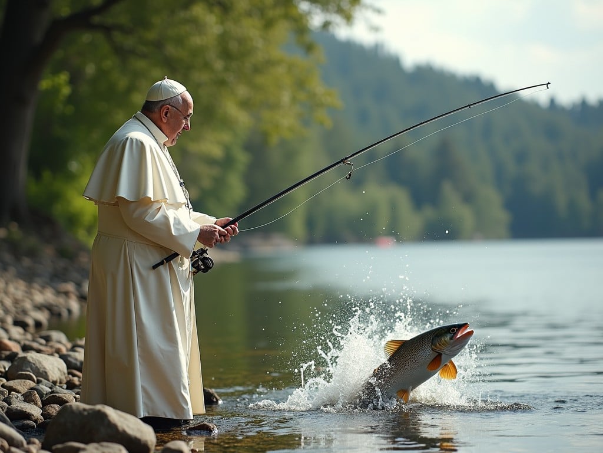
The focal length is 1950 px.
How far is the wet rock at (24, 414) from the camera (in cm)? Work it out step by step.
Endpoints: (5, 412), (42, 416)
Physical span ~ 25.5 cm
Apparent span = sqrt((42 - 5)**2 + (416 - 412)**2) = 37 px
Distance = focal length * physical span / apparent span = 1950 * 25.5 / 37 = 1343.9 cm
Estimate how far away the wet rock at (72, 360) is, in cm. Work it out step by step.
Endpoints: (59, 356), (83, 356)
Physical span ~ 22.3 cm
Apparent span = 83 - 59 = 24 px
Distance = focal length * physical span / apparent span = 1950 * 22.3 / 24 = 1811.9 cm
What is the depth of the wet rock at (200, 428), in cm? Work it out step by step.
Endpoints: (186, 429), (218, 428)
Physical span ~ 20.6 cm
Apparent span = sqrt((218 - 186)**2 + (429 - 428)**2) = 32 px
Distance = focal length * physical span / apparent span = 1950 * 20.6 / 32 = 1255.3 cm
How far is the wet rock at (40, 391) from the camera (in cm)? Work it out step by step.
Endpoints: (34, 385), (46, 397)
Physical span ~ 12.6 cm
Apparent span = sqrt((46 - 34)**2 + (397 - 385)**2) = 17 px
Distance = focal length * physical span / apparent span = 1950 * 12.6 / 17 = 1445.3 cm
